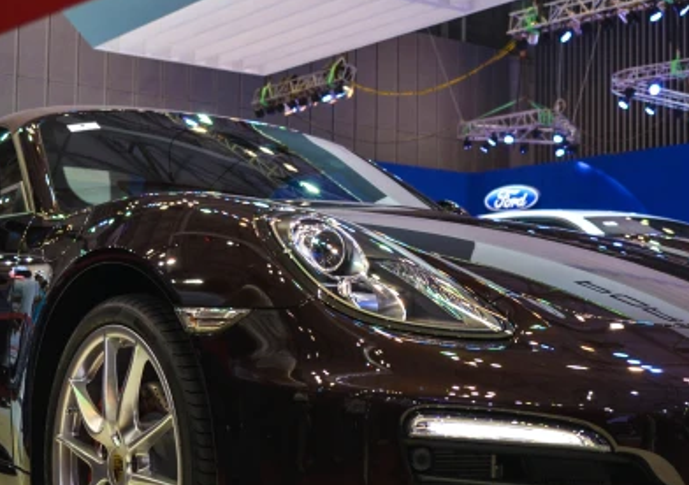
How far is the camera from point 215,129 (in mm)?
3362

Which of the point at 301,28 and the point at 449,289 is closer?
the point at 449,289

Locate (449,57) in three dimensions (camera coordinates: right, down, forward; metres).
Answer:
(2.48, -4.39, 27.86)

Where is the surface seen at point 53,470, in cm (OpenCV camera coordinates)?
(-63, 49, 252)

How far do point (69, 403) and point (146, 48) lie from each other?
15.3 m

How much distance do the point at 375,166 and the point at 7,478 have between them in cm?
149

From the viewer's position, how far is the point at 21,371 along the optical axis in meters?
2.64

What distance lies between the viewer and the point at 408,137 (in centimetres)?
2697

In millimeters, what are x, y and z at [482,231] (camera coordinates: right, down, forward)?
(327, -27, 2767)

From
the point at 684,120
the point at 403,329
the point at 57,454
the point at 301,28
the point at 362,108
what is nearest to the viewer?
the point at 403,329

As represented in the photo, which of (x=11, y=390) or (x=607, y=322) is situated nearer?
(x=607, y=322)

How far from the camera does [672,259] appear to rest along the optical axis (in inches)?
112

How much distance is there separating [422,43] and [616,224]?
21.7 meters

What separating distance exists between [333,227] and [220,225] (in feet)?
0.70

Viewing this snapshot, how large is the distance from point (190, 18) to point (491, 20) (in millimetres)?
14446

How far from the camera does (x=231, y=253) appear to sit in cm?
215

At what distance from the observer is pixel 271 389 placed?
6.51 ft

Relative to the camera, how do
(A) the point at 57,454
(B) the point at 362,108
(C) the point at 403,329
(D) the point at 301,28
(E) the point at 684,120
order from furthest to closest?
(B) the point at 362,108 > (E) the point at 684,120 > (D) the point at 301,28 > (A) the point at 57,454 > (C) the point at 403,329

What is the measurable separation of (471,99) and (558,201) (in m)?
6.91

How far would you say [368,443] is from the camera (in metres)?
1.89

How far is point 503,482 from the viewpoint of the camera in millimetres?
1864

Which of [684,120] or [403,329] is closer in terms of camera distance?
[403,329]

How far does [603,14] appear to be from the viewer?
56.9 ft
